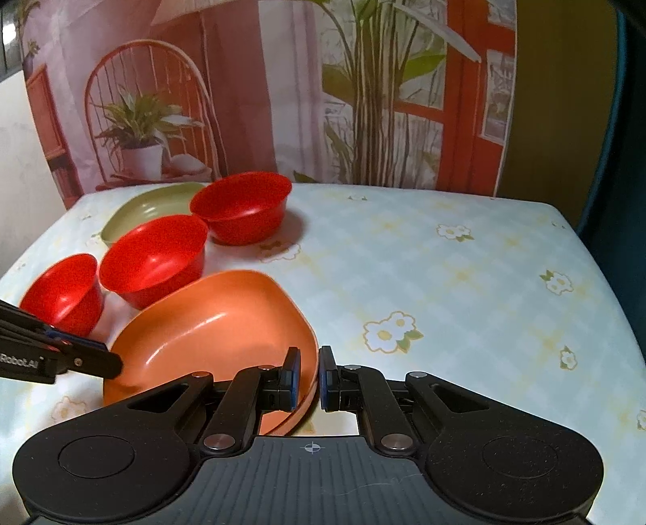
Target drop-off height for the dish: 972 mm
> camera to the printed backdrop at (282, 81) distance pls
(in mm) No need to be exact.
411 millimeters.
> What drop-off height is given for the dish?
972 mm
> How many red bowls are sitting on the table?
Three red bowls
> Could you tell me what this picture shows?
Black robot grippers reach over a table with a pale floral cloth, where red bowls, a green dish and orange dishes sit in front of a backdrop printed with a room and plants.
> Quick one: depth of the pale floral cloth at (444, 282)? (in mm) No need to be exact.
264 millimeters.
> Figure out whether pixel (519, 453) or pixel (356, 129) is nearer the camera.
Pixel (519, 453).
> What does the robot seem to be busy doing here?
It seems to be handling the orange dishes, with one held at the gripper's fingertips.
